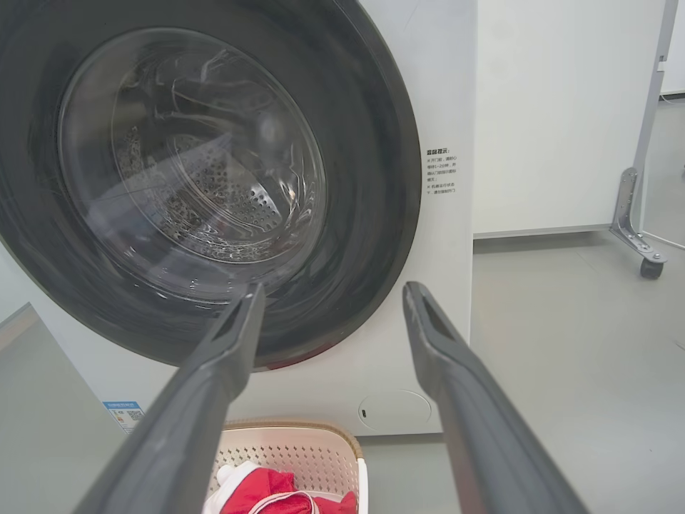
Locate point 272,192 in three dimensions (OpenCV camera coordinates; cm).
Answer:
(-8.8, -8.1, 45.6)

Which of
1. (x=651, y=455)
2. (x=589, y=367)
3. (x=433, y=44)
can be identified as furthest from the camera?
(x=589, y=367)

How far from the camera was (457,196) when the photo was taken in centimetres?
40.1

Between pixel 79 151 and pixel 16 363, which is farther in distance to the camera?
pixel 16 363

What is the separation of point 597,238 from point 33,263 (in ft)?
4.692

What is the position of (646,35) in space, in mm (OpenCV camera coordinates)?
(696, -510, 806)

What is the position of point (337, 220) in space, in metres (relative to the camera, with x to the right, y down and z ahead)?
(-0.006, -0.042, 0.419)

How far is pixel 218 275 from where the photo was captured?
47.7 cm

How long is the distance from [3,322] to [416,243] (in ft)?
4.621

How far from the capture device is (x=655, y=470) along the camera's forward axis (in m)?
0.479

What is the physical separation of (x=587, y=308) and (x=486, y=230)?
0.348 meters

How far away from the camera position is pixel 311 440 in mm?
490

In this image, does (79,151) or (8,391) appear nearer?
(79,151)

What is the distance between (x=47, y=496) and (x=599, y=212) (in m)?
1.500

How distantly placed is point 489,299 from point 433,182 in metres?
0.650

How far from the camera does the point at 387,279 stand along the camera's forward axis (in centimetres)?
42.3

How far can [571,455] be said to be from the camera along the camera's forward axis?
52.2 centimetres

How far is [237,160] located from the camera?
1.448 ft

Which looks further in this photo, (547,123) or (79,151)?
(547,123)

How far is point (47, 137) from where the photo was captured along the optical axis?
0.398 m

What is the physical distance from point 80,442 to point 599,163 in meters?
1.453

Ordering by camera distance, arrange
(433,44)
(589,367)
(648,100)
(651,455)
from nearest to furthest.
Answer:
1. (433,44)
2. (651,455)
3. (589,367)
4. (648,100)

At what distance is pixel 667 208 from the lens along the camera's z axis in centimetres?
125.5
